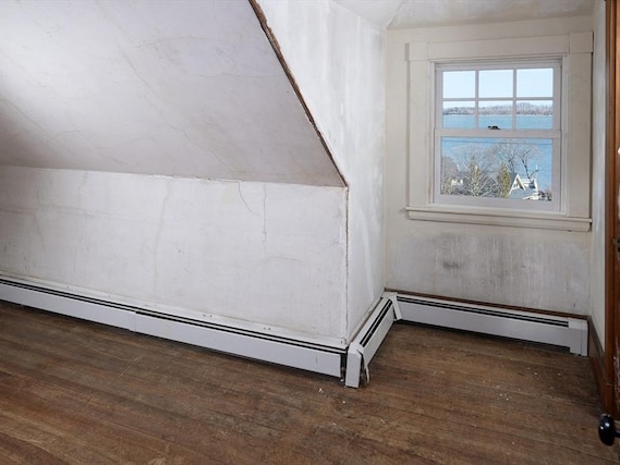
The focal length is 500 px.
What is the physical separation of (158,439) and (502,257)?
2.28 meters

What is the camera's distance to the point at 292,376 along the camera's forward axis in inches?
105

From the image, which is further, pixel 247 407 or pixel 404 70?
pixel 404 70

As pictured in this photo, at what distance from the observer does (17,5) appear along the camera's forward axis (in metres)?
2.01

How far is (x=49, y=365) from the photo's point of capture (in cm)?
278

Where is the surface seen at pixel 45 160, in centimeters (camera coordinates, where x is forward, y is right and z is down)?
(340, -183, -50)

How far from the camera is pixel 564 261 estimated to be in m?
3.04

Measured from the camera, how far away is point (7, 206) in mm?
3746

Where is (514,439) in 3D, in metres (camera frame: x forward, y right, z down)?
(2.13, 0.88, 0.89)

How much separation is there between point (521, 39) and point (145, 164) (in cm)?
236

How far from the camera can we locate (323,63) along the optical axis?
88.4 inches

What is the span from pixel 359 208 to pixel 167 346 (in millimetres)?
1433

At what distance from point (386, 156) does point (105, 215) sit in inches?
75.9

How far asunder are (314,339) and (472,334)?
3.71ft

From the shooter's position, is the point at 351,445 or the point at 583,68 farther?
the point at 583,68

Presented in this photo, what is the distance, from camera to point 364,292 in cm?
299

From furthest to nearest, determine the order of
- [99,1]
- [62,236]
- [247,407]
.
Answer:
[62,236] → [247,407] → [99,1]

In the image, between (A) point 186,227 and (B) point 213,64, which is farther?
(A) point 186,227

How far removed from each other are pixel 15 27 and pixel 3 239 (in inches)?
85.5

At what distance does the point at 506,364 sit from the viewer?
281cm

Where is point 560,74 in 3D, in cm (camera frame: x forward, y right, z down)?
(297, 149, -94)

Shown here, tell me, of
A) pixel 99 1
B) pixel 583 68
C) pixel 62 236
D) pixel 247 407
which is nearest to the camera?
pixel 99 1

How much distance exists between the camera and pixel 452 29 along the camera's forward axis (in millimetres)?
3085
